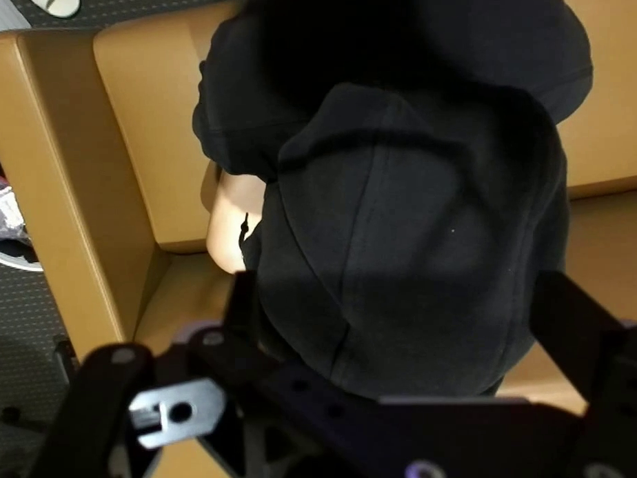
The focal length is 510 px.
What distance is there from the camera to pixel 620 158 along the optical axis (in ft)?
3.653

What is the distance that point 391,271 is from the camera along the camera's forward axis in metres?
0.277

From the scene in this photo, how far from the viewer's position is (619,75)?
1.031 m

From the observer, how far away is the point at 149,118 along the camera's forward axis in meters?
1.014

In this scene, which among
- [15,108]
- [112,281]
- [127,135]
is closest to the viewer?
[15,108]

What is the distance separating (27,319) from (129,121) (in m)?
1.023

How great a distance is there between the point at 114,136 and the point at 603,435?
1051mm

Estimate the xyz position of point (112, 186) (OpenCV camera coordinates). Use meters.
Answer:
(-0.401, -0.102, 0.975)

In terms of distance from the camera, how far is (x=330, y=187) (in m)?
0.288

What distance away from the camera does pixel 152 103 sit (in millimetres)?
999

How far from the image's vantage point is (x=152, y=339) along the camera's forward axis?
0.951 meters

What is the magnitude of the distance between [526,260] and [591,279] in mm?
783

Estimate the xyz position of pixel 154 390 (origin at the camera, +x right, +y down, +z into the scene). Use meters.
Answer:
(-0.035, 0.033, 0.108)

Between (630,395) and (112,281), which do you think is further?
(112,281)

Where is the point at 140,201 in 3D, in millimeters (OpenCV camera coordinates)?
(-387, -81, 1089)

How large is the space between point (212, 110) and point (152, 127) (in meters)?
0.565

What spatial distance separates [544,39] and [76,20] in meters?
1.278

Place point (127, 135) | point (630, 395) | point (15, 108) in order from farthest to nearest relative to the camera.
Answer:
point (127, 135)
point (15, 108)
point (630, 395)

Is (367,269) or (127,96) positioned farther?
(127,96)

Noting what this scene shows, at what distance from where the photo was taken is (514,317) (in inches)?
11.11

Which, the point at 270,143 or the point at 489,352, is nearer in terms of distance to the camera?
the point at 489,352

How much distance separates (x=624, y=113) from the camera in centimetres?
106.7

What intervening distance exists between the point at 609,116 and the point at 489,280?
97.9 cm
